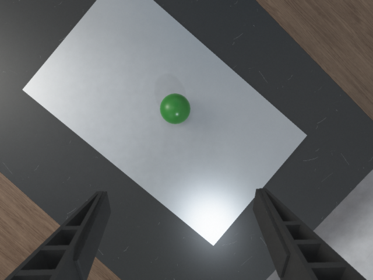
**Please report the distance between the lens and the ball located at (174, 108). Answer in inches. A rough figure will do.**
16 in

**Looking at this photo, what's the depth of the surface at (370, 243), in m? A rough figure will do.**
0.51 m

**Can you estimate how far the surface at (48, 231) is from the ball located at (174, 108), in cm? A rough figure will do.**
135 cm

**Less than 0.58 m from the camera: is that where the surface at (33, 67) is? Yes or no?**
yes

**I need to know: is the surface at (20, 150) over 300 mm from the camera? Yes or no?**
yes

